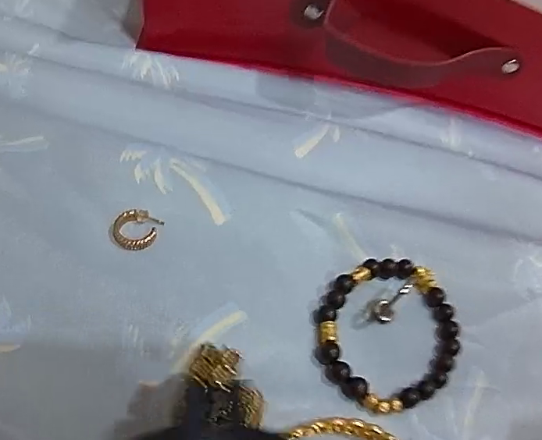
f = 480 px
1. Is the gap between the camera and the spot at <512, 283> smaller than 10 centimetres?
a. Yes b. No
b
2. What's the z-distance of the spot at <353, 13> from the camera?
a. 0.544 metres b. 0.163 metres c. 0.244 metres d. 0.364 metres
c
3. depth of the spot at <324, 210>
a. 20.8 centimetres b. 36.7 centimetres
a
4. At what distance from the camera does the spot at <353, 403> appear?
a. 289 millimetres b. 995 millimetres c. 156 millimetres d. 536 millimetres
c
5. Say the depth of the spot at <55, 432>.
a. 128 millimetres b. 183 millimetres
a
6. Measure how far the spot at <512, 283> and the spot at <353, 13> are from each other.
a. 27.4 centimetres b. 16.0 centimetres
b
